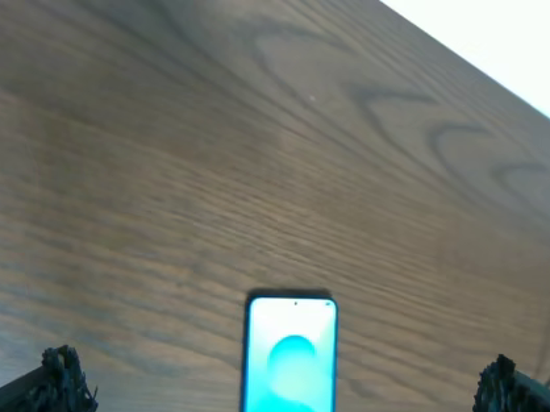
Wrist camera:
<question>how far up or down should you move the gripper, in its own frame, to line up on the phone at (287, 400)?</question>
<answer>down by 16.5 cm</answer>
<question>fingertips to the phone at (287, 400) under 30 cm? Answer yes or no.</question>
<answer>yes</answer>
